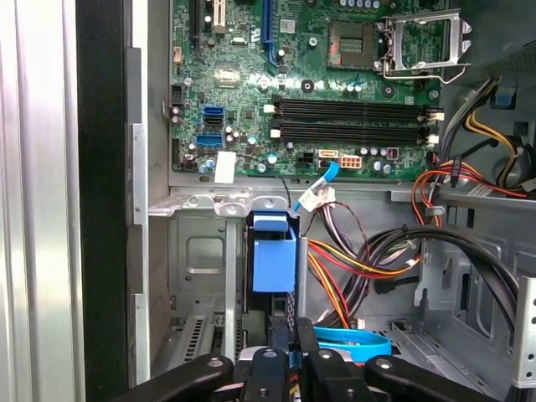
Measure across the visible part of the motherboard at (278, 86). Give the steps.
Real span ≈ 24.8 cm
Endpoints: (171, 84), (439, 90)
Span in the image = √((439 - 171)² + (90 - 84)²) = 268 px
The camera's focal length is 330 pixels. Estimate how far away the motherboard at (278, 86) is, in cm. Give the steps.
Distance = focal length × real span / span in the image = 330 × 24.8 / 268 = 30.5 cm
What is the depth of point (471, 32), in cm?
28.2
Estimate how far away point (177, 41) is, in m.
0.290
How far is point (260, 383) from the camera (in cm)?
9.3
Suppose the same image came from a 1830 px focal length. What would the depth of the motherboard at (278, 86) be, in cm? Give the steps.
Distance = focal length × real span / span in the image = 1830 × 24.8 / 268 = 169.3 cm
